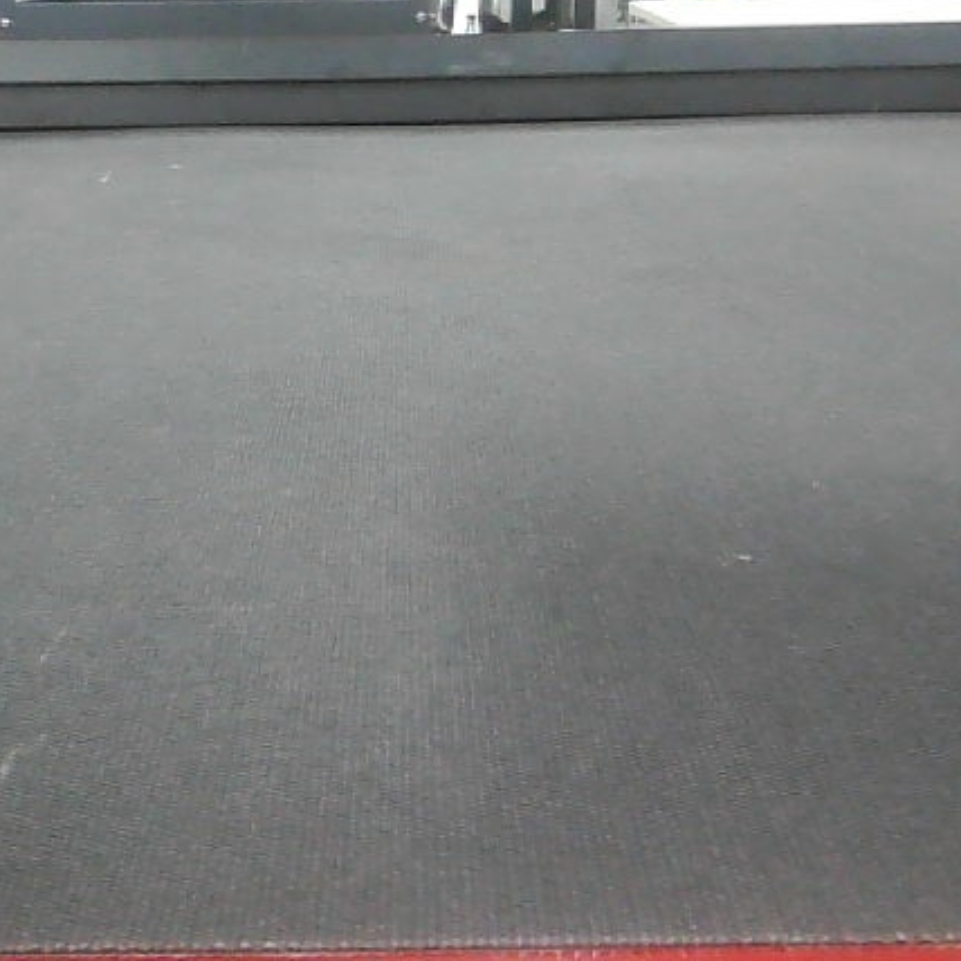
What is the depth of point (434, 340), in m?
0.54
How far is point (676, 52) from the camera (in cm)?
100.7
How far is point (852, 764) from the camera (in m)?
0.26
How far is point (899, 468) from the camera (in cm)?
40.0
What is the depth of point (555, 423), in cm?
44.5
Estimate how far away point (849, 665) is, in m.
0.30
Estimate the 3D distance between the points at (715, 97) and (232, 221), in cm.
52.4
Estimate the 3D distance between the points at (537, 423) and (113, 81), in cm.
74.7
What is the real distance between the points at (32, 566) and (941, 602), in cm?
27.6
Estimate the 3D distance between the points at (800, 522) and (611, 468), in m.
0.07
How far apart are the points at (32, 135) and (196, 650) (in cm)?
84.8
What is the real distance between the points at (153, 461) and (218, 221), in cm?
35.8
